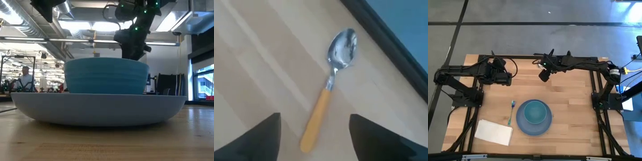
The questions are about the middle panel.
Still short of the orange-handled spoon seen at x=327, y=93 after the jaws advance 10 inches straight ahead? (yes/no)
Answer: no
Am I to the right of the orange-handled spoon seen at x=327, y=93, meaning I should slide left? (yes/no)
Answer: no
